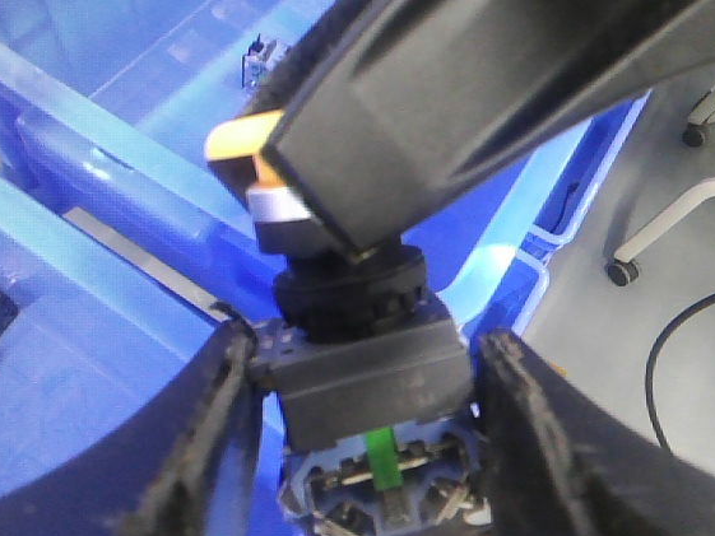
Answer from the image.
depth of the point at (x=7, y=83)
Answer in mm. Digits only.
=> 258
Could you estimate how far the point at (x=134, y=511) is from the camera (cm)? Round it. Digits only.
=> 6
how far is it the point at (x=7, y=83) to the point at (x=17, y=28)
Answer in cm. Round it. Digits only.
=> 14
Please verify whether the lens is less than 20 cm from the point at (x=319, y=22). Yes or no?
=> yes
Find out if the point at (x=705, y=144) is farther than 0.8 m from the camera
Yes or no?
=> yes
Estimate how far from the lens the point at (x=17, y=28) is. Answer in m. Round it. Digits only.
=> 0.36
